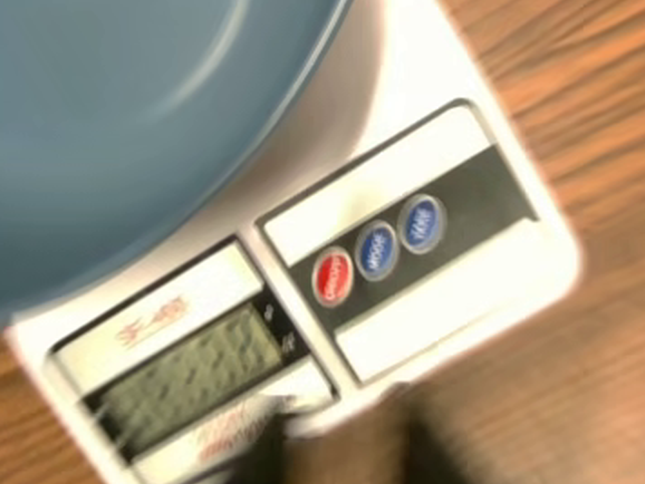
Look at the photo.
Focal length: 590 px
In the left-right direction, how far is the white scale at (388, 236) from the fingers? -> Looks like 1.0 cm right.
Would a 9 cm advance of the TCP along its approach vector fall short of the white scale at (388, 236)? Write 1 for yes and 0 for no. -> 0
